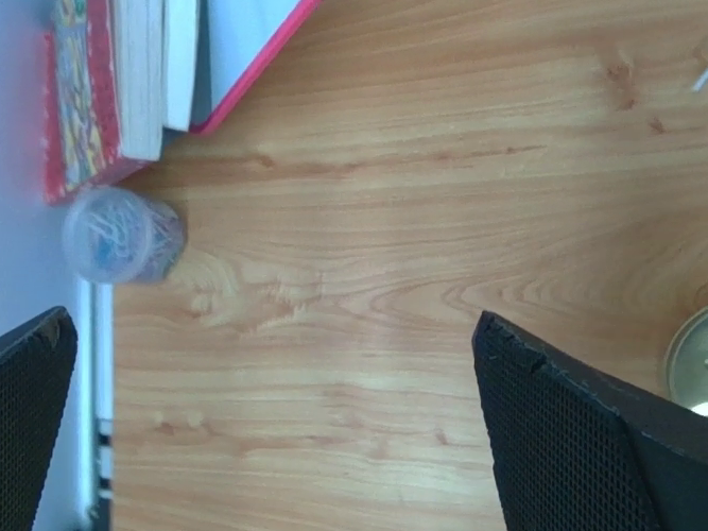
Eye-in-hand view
Estimate the real-world distance between the spot at (x=158, y=497) and the spot at (x=362, y=472).
A: 26.0 cm
B: 14.0 cm
Answer: B
Estimate the distance from the camera to the spot at (x=159, y=301).
A: 45.3 cm
B: 26.1 cm
C: 78.5 cm
Answer: A
Estimate depth: the spot at (x=362, y=472).
A: 9.3 cm
B: 19.7 cm
C: 89.3 cm
D: 42.0 cm
Answer: D
Estimate the camera's range to the spot at (x=158, y=497).
A: 45.0 cm
B: 22.1 cm
Answer: A
How far apart, point to point, are the spot at (x=159, y=301) and the spot at (x=41, y=32)?
A: 34.7 cm
B: 21.7 cm
Answer: B
Which is farther from the spot the photo was taken from, the spot at (x=177, y=20) or the spot at (x=41, y=32)?
A: the spot at (x=41, y=32)
B: the spot at (x=177, y=20)
Answer: A
